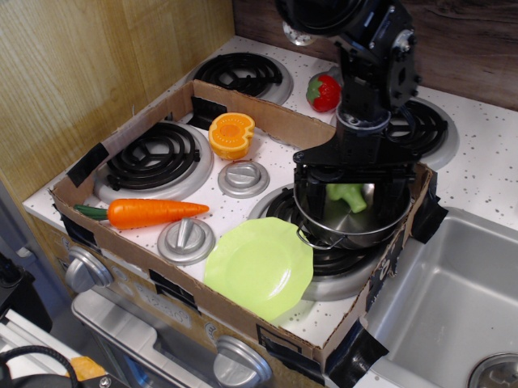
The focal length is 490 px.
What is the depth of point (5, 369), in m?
0.188
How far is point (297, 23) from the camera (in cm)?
26.1
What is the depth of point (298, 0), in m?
0.239
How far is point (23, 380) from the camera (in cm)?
27.1
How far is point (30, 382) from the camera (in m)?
0.270
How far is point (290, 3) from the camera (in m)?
0.253
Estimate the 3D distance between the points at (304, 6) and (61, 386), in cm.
23.8
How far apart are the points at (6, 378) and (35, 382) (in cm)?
9.4
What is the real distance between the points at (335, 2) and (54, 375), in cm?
25.0
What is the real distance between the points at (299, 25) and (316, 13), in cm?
1.5
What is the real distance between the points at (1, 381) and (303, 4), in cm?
21.1
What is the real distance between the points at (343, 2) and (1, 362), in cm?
22.3
